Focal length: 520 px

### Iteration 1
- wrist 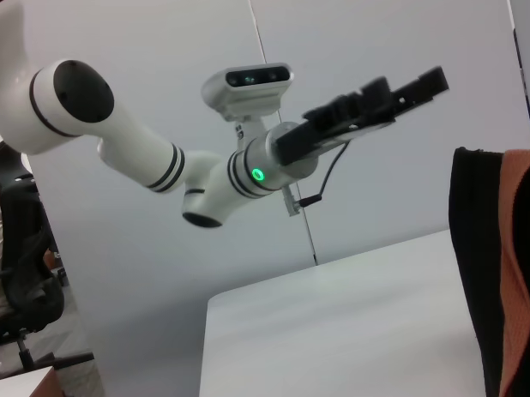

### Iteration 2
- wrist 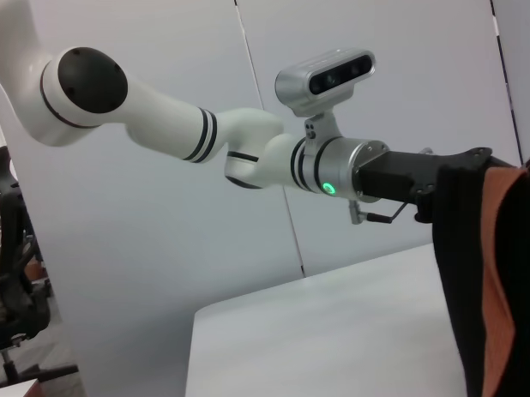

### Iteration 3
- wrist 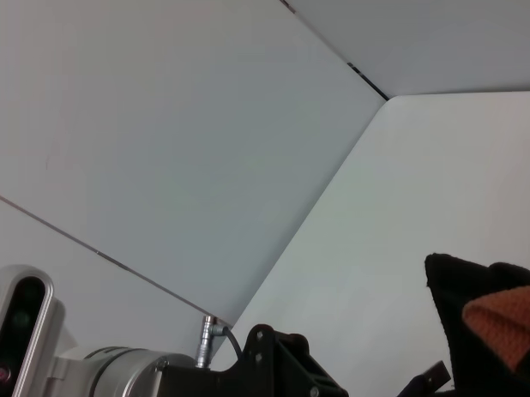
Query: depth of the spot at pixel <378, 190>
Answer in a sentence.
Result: I'd say 0.639 m.
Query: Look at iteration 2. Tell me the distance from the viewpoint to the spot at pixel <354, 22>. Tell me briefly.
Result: Maybe 0.846 m.
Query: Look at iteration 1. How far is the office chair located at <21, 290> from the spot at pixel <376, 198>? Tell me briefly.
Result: ~1.495 m
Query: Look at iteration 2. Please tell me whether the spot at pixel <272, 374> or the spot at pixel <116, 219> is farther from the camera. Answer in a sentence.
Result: The spot at pixel <116, 219> is more distant.
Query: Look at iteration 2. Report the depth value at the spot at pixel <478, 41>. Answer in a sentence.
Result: I'd say 0.871 m.
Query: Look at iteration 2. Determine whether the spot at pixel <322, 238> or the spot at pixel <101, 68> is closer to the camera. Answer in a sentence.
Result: The spot at pixel <101, 68> is closer to the camera.
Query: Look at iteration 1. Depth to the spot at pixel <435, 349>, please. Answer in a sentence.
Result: That's 0.522 m.
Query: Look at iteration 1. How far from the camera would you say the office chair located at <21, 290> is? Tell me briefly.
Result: Close to 1.883 m.
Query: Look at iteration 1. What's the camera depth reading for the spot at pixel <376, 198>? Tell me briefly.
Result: Estimated at 0.883 m.
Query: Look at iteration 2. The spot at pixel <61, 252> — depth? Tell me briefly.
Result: 0.843 m.
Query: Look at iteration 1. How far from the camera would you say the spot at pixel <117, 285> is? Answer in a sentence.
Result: I'd say 0.864 m.
